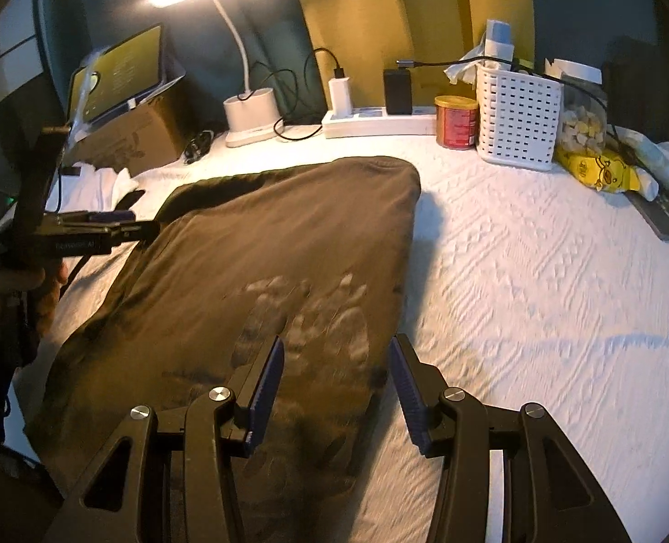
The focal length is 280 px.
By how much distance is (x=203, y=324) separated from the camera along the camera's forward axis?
160mm

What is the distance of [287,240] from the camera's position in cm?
19.8

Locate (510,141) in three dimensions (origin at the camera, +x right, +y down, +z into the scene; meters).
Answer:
(0.193, -0.141, 0.238)

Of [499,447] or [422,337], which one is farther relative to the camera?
[422,337]

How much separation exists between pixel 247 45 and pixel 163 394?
0.47 metres

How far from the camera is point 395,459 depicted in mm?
107

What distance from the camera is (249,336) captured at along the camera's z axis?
15.1 cm

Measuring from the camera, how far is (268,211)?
229 mm

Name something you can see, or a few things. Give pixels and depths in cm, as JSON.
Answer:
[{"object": "white basket", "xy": [517, 115], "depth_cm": 21.3}, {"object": "red can", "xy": [456, 122], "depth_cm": 27.2}, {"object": "brown garment", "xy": [294, 243], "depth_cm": 19.5}]

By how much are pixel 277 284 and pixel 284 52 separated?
388 mm

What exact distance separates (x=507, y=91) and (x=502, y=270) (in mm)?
193

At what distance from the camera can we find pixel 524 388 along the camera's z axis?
0.371 feet

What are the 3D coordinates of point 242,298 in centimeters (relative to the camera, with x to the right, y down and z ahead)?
(-5.8, 1.7, 16.9)

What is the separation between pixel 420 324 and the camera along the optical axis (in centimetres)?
15.4

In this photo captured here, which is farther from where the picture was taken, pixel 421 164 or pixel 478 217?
pixel 421 164

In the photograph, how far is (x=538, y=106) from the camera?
7.62 inches

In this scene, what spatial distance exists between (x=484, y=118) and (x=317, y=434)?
0.32 m

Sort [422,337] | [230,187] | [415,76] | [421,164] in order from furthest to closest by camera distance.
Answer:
1. [415,76]
2. [421,164]
3. [230,187]
4. [422,337]
